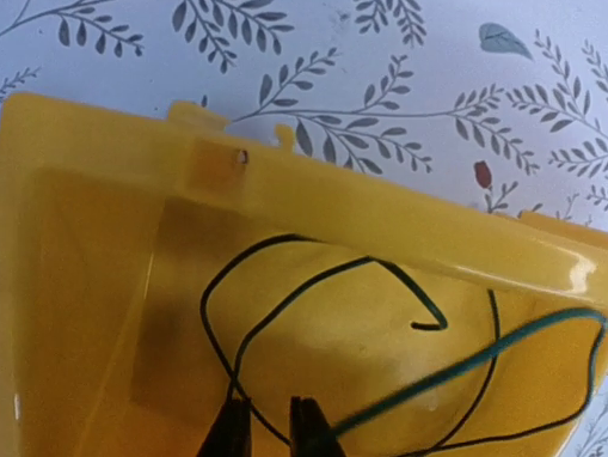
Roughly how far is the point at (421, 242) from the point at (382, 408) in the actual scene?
11.6 cm
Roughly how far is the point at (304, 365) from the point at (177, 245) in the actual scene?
6.1 cm
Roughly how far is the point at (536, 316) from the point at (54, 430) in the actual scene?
16.1 cm
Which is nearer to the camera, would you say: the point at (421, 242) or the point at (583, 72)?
the point at (421, 242)
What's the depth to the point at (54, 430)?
7.0 cm
